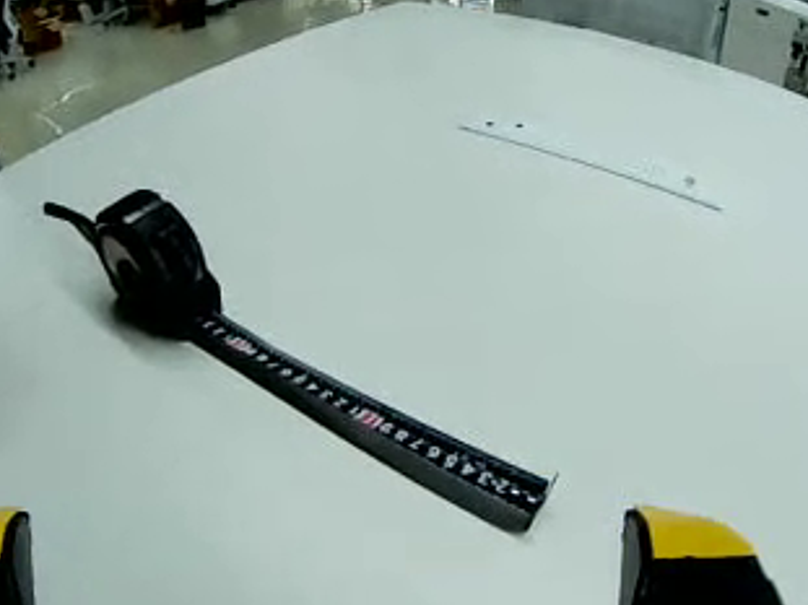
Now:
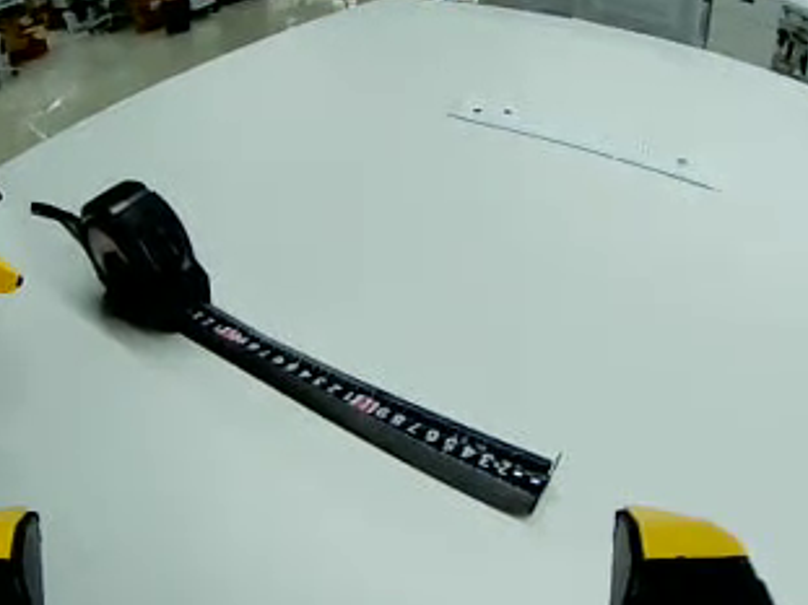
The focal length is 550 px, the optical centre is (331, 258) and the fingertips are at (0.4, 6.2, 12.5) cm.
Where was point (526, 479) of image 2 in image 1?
[523, 497]
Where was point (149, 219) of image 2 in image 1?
[163, 230]
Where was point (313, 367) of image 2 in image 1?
[320, 380]
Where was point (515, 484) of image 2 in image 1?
[512, 502]
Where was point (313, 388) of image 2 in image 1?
[319, 401]
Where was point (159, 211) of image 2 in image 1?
[173, 222]
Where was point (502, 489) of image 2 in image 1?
[499, 506]
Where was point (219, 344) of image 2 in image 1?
[228, 353]
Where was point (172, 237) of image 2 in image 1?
[186, 249]
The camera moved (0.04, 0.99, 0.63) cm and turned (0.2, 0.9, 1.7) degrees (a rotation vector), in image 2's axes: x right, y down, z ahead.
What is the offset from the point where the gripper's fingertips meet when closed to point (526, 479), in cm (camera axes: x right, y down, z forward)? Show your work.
Same point in image 1: (523, 497)
Lens distortion: too large to triangulate
Depth ≈ 23.0 cm
Right of the camera ≈ 9.1 cm
Down from the camera ≈ 10.3 cm
Offset = (right, down, depth) - fingertips = (9.1, 10.3, 23.0) - (0.4, 6.2, 12.5) = (8.7, 4.1, 10.5) cm
Between the fingers? no
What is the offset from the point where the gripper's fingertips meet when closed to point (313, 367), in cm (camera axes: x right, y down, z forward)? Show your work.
Same point in image 1: (320, 380)
Lens distortion: too large to triangulate
Depth ≈ 30.6 cm
Right of the camera = (x - centre x) × depth / focal length = (313 - 331) × 30.6 / 550 = -1.0 cm
Down from the camera = (y - centre y) × depth / focal length = (367 - 258) × 30.6 / 550 = 6.1 cm
Offset = (right, down, depth) - fingertips = (-1.0, 6.1, 30.6) - (0.4, 6.2, 12.5) = (-1.4, -0.1, 18.1) cm
Between the fingers? no
